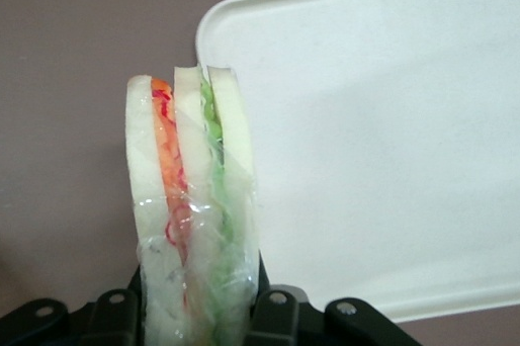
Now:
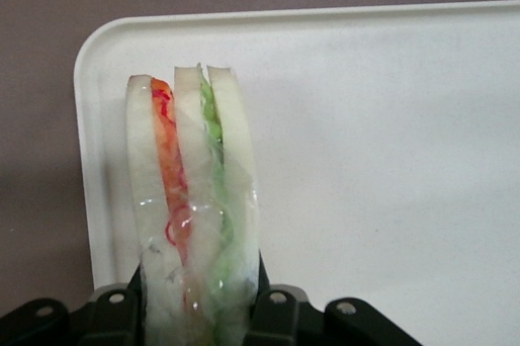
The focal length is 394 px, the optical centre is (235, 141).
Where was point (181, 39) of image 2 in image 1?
[269, 11]
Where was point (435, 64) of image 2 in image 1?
[471, 4]
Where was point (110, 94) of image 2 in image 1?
[221, 58]
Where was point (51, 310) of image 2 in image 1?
on the gripper
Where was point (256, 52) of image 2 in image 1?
[326, 13]
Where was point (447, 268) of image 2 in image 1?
[506, 170]
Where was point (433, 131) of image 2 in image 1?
[477, 58]
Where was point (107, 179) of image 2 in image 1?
hidden
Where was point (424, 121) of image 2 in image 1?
[468, 51]
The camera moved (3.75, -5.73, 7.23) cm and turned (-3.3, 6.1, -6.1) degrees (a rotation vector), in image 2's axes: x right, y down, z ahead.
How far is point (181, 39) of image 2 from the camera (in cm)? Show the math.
Match in image 1: (269, 11)
Lens distortion: small
With the camera's turn undone = (269, 11) rotated by (3.3, -6.1, 6.1) degrees = (242, -12)
Disparity in x = 242 - 181 = 61 px
Pixels from centre = 242 - 235 = 7 px
Depth = (focal length * move right - pixels from centre * move ahead) / disparity = (394 * 3.75 - 7 * 7.23) / 61 = (1477.5 - 50.61) / 61 = 1426.89 / 61 = 23.4 cm
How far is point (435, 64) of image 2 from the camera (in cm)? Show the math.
Match in image 1: (471, 4)
Lens distortion: small
With the camera's turn undone = (471, 4) rotated by (3.3, -6.1, 6.1) degrees = (435, 10)
Disparity in y = 10 - 64 = -54 px
Pixels from centre = 10 - 141 = -131 px
Depth = (focal length * move down - pixels from centre * move ahead) / disparity = (394 * (-5.73) - (-131) * 7.23) / (-54) = (-2257.62 - (-947.13)) / (-54) = -1310.49 / (-54) = 24.3 cm
